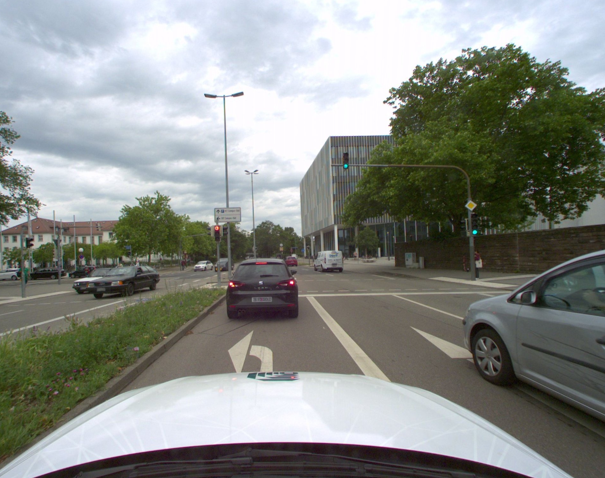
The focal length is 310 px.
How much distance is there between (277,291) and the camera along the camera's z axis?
6.84 metres

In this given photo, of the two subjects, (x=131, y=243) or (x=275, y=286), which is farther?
(x=131, y=243)

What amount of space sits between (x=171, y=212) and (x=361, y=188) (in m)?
32.6

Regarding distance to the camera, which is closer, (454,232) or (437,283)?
(437,283)

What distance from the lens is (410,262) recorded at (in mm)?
28397

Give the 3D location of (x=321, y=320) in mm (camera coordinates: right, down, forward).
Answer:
(398, 1838, 7061)

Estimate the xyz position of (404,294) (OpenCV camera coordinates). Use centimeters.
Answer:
(358, 199, 1148)

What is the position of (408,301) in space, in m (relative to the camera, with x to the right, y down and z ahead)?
(3.21, 1.92, 9.93)

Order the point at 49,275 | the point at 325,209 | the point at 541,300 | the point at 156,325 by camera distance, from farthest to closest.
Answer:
the point at 325,209 → the point at 49,275 → the point at 156,325 → the point at 541,300

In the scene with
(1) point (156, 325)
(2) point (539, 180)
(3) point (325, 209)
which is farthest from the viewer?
(3) point (325, 209)

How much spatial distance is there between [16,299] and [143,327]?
1436 centimetres

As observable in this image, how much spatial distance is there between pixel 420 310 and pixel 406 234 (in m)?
66.6

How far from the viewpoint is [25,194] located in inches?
1042

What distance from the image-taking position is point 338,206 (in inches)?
2822

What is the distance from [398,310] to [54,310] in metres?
11.2

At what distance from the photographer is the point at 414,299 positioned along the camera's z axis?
34.1 feet

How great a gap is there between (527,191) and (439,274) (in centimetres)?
1201

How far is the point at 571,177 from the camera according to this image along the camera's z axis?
22.8 meters

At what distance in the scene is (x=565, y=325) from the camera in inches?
114

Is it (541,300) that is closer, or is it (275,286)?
(541,300)

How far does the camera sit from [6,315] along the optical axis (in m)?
9.04

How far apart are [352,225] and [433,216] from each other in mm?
7995

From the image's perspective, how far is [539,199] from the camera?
23.4 m
